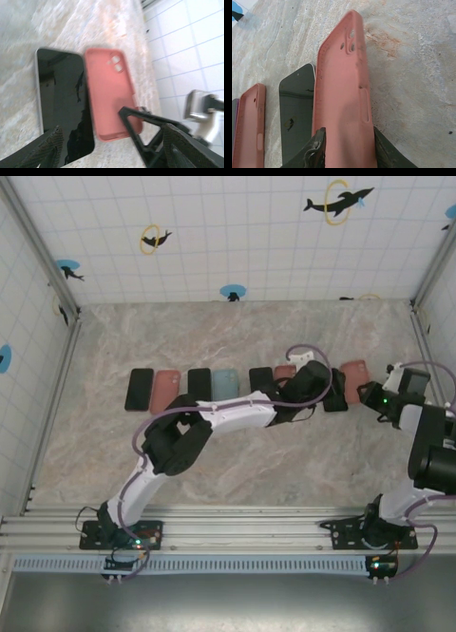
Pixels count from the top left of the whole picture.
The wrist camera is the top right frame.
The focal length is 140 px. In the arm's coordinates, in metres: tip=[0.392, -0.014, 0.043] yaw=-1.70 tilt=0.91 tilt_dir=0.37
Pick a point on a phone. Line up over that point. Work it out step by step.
Phone: at (297, 115)
Spot straight below the gripper: (348, 134)
Offset right in the image ≈ -0.086 m
Offset up in the image ≈ 0.018 m
Image right, in the arm's axes = (cos(yaw), sin(yaw)) = (cos(-1.70), sin(-1.70)) = (-0.129, -0.992)
Image up, in the arm's axes = (-sin(yaw), cos(yaw)) = (0.992, -0.129)
Move = offset right * image right + offset up * image up = -0.086 * (-0.129, -0.992) + 0.018 * (0.992, -0.129) = (0.029, 0.083) m
Target = tip + move = (0.392, -0.014) + (0.029, 0.083) = (0.421, 0.069) m
Length of the move = sqrt(0.029^2 + 0.083^2) = 0.088 m
Lined up already (within 0.02 m)? 0.088 >= 0.02, so no
